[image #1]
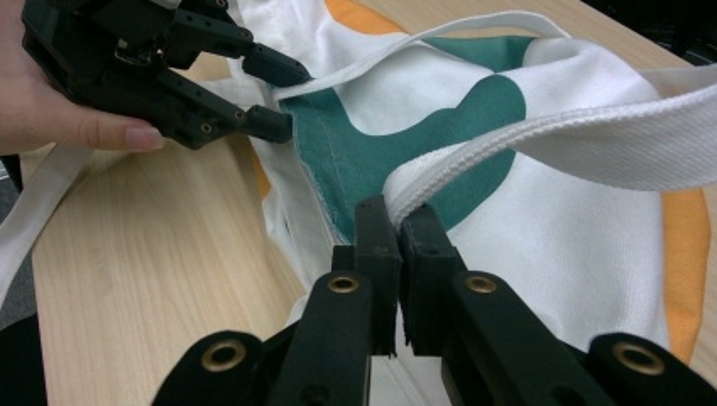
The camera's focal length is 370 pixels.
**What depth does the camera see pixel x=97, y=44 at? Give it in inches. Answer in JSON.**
{"result_in": 6.7}

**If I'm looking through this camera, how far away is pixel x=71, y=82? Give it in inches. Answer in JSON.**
{"result_in": 6.6}

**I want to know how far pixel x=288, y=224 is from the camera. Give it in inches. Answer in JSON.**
{"result_in": 9.0}

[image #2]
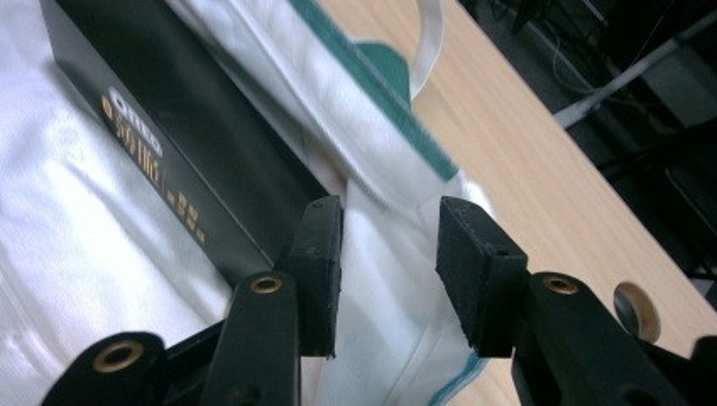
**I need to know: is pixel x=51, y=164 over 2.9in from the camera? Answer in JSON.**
{"result": true}

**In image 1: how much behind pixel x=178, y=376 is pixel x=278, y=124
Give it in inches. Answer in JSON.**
{"result_in": 7.0}

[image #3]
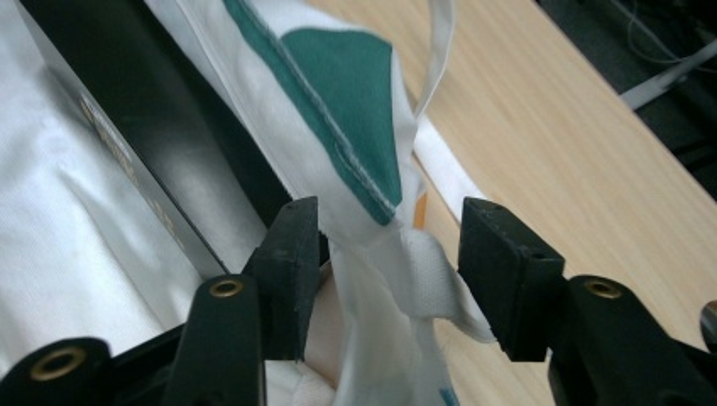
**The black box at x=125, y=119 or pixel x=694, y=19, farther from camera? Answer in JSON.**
{"result": "pixel x=694, y=19"}

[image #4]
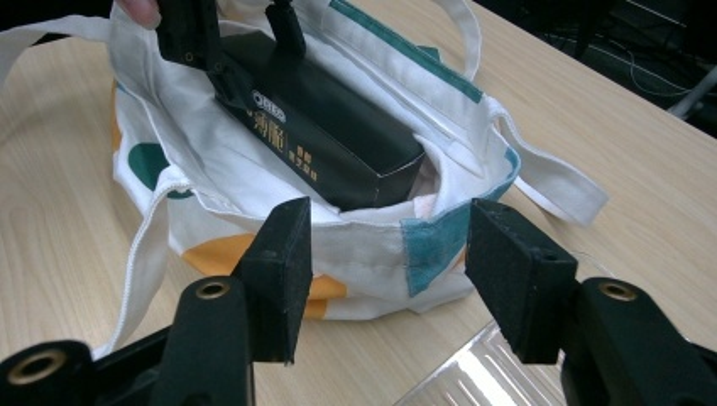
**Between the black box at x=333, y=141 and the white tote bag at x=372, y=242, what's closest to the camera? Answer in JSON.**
{"result": "white tote bag"}

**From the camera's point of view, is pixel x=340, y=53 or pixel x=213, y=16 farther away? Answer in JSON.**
{"result": "pixel x=340, y=53"}

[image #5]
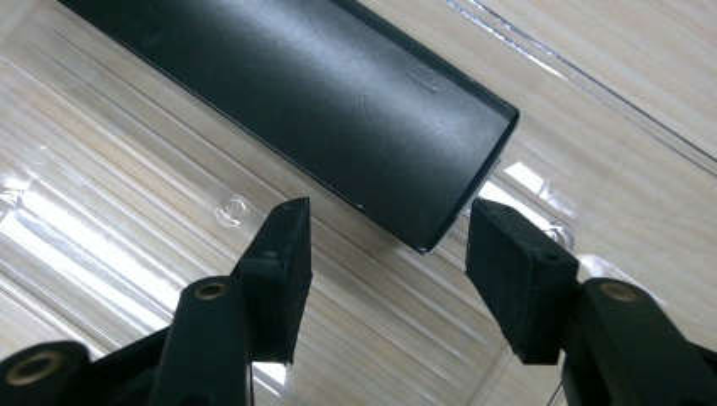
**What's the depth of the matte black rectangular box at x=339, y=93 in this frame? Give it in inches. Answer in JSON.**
{"result_in": 4.1}

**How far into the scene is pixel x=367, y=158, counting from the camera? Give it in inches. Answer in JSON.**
{"result_in": 4.1}

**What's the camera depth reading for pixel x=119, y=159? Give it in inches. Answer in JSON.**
{"result_in": 6.0}

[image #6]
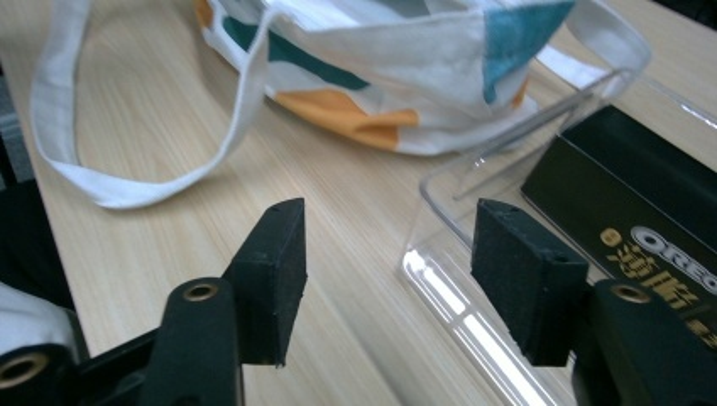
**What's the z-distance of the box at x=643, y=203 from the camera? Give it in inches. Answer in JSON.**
{"result_in": 6.9}

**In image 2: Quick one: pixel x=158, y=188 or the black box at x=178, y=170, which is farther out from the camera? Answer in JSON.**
{"result": "pixel x=158, y=188"}

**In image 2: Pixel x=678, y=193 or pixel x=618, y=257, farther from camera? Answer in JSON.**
{"result": "pixel x=678, y=193"}

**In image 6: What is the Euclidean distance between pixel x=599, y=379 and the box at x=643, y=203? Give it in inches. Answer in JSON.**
{"result_in": 5.8}

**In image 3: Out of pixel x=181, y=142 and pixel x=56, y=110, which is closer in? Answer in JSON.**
{"result": "pixel x=181, y=142"}

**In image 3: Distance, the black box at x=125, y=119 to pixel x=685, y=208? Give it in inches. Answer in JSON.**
{"result_in": 14.9}

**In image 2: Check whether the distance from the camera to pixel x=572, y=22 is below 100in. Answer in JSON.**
{"result": true}

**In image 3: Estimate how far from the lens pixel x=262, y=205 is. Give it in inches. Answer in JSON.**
{"result_in": 5.9}

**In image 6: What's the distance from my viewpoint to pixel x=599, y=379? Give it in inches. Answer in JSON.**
{"result_in": 2.6}

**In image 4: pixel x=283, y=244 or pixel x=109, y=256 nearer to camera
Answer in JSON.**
{"result": "pixel x=283, y=244"}

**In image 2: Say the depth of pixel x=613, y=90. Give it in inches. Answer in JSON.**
{"result_in": 53.9}

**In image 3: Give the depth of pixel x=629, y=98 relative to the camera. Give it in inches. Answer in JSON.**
{"result_in": 47.5}

